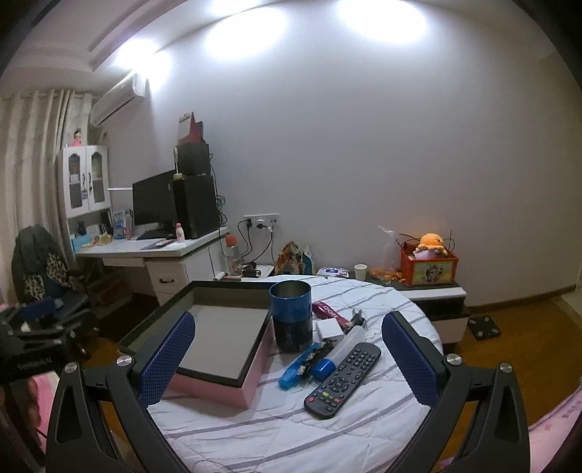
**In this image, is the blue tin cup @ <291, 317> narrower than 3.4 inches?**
Yes.

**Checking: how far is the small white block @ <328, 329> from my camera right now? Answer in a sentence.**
The camera sees the small white block @ <328, 329> at a depth of 14.5 inches.

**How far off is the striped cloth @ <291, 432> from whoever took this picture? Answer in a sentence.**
From the look of it, the striped cloth @ <291, 432> is 7.6 inches from the camera.

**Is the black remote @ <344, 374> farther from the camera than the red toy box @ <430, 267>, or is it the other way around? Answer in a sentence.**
Seen from the camera, of the black remote @ <344, 374> and the red toy box @ <430, 267> the further one is the red toy box.

